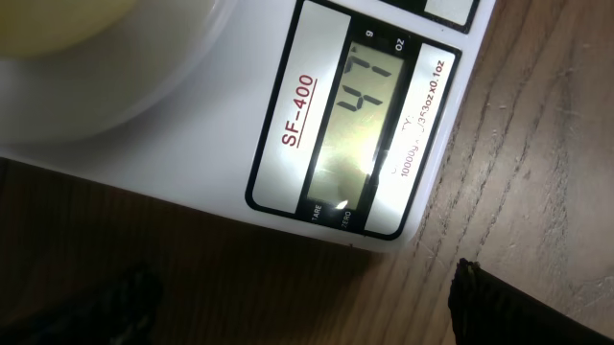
How far must the fingertips go to be at the bowl near (67, 30)?
A) 3.3 cm B) 6.6 cm C) 9.3 cm D) 4.7 cm
Answer: C
